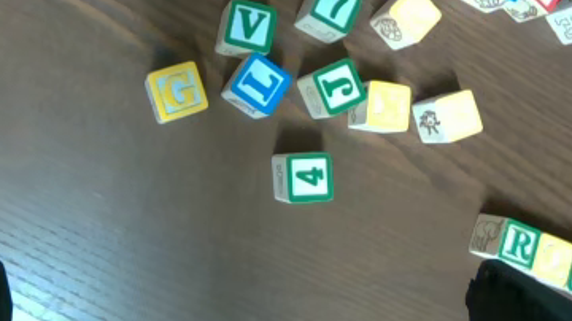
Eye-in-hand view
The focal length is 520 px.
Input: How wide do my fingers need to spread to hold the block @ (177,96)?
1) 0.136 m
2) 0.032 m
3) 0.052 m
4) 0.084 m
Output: 2)
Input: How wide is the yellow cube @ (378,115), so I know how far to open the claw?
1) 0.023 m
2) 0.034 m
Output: 2)
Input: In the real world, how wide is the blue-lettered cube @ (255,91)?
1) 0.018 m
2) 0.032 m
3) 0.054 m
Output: 2)
